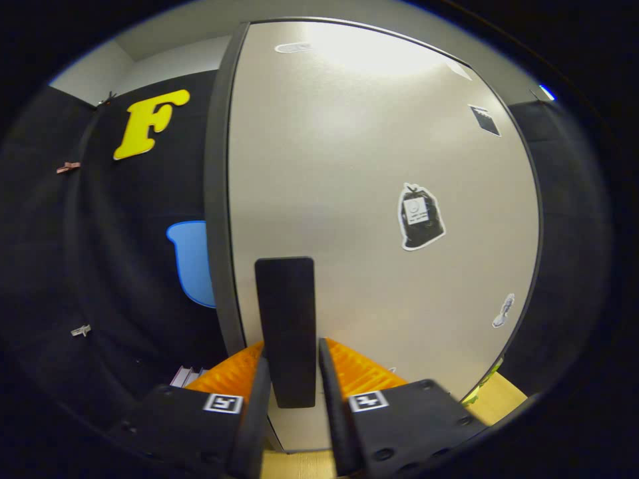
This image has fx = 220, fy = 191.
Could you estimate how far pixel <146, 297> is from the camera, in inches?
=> Looks like 19.0 in.
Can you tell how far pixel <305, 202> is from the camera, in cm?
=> That's 12.4 cm.
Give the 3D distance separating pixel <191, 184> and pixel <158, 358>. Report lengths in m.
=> approx 0.673 m
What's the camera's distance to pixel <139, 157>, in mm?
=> About 445 mm.
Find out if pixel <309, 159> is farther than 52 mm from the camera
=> yes
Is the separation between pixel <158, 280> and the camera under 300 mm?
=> no
